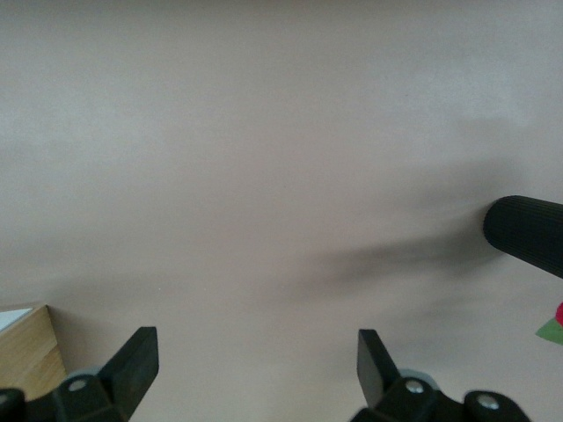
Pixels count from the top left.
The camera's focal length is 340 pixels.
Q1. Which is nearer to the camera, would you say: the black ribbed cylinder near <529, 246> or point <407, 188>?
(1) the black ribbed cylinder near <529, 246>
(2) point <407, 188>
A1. (1) the black ribbed cylinder near <529, 246>

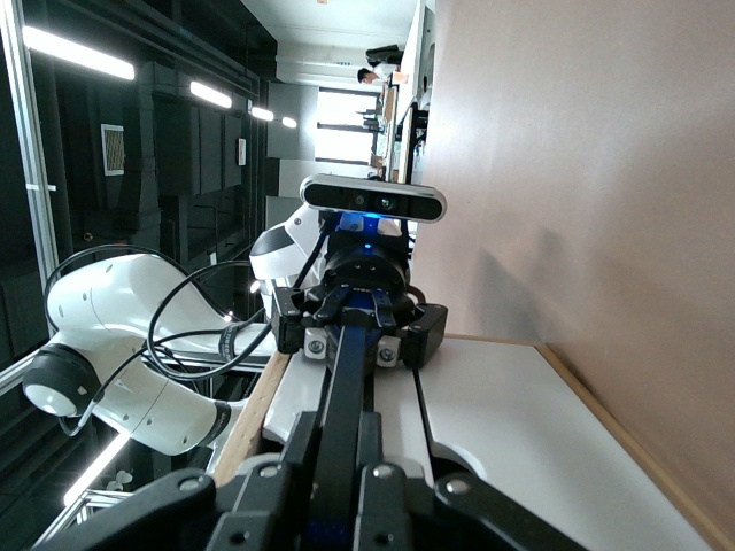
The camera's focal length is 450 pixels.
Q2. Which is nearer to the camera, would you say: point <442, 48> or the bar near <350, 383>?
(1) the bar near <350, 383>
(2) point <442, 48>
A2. (1) the bar near <350, 383>

